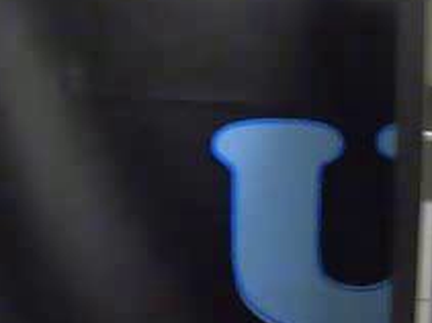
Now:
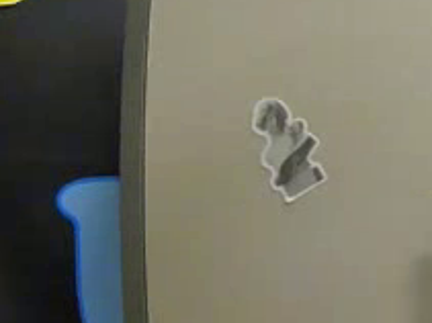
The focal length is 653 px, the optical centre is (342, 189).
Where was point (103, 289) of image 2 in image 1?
[266, 243]
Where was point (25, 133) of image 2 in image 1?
[175, 72]
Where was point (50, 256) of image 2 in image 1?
[203, 207]
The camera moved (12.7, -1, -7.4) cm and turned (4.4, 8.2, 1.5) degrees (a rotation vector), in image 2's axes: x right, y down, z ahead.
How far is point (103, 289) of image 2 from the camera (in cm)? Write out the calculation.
Same point in image 1: (266, 243)
Lens distortion: too large to triangulate
Depth ≈ 92.1 cm
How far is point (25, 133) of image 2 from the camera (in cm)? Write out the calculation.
Same point in image 1: (175, 72)
Lens distortion: too large to triangulate
Depth ≈ 89.8 cm
